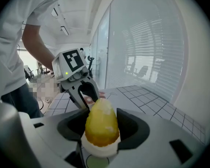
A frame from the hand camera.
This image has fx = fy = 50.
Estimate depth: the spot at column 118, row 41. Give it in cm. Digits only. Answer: 64.0
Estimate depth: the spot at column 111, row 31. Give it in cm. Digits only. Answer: 73.8
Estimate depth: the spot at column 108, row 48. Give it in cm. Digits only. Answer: 94.0
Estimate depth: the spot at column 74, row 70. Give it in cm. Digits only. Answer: 12.3
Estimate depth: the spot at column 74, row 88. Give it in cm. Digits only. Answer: 14.3
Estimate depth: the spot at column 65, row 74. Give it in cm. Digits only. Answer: 10.2
